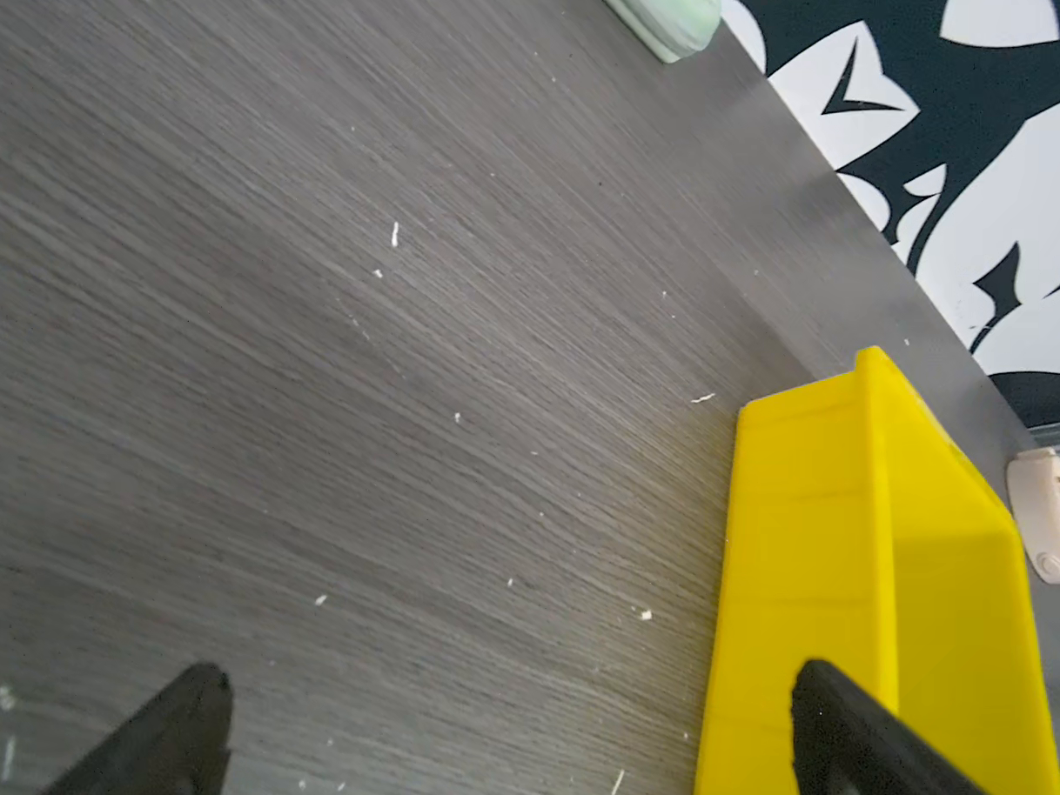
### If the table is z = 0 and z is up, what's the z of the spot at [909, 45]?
3.3 in.

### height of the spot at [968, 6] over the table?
4.9 in.

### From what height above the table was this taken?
6.7 in.

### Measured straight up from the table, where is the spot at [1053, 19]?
6.3 in.

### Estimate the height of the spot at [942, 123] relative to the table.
3.0 in.

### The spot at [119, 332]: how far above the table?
0.0 in.

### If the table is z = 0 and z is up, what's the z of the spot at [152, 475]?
0.0 in.

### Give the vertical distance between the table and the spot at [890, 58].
2.7 in.

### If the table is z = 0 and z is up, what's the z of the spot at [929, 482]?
2.3 in.

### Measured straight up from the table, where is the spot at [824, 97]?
0.6 in.

